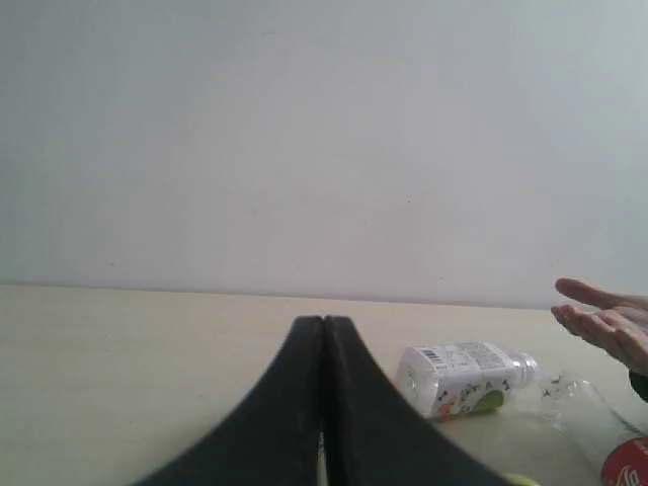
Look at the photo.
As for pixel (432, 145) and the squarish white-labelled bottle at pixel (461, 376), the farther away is pixel (432, 145).
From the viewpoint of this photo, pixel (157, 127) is 0.61 metres away.
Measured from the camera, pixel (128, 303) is 0.64 metres away.
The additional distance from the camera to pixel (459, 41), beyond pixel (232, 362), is 0.12 metres.
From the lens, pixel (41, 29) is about 0.55 metres away.
